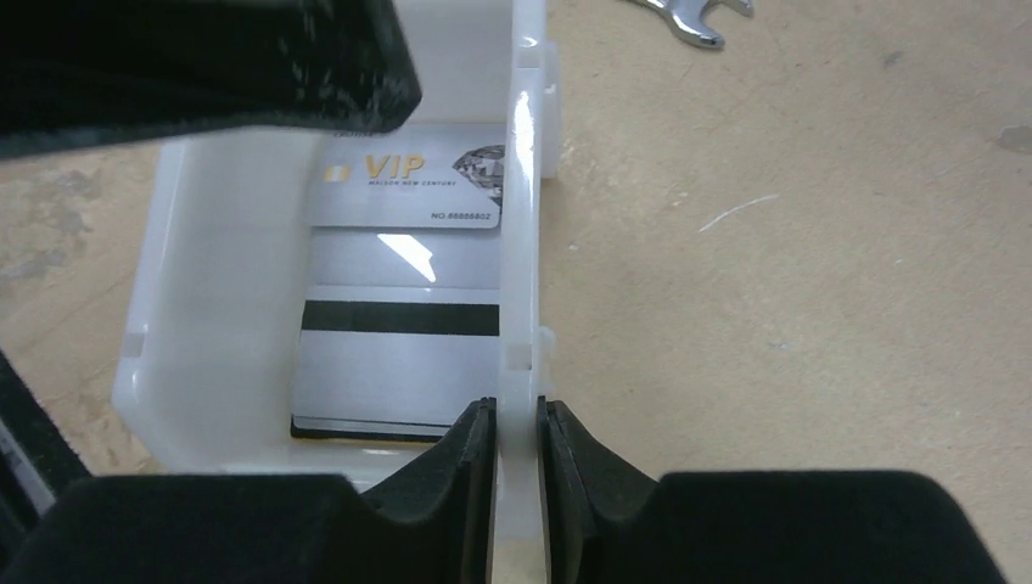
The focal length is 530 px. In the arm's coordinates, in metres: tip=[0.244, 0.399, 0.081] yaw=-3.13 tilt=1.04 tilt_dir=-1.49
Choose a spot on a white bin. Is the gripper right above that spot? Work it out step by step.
White bin: at (209, 343)
Where the gripper would land: (516, 427)
Error right in the image ≈ -0.104 m
Error up in the image ≈ 0.029 m
Image right, in the arm's axes = (cos(yaw), sin(yaw)) = (cos(-3.13), sin(-3.13)) = (-1.000, -0.012)
Image up, in the arm's axes = (-sin(yaw), cos(yaw)) = (0.012, -1.000)
Move = error right × image right + error up × image up = -0.104 × (-1.000, -0.012) + 0.029 × (0.012, -1.000) = (0.104, -0.028) m
New position = tip + move = (0.244, 0.399) + (0.104, -0.028) = (0.348, 0.371) m
Length of the move = √(0.104² + (-0.028)²) = 0.108 m
Lined up (within 0.02 m)? 0.108 ≥ 0.02, so no
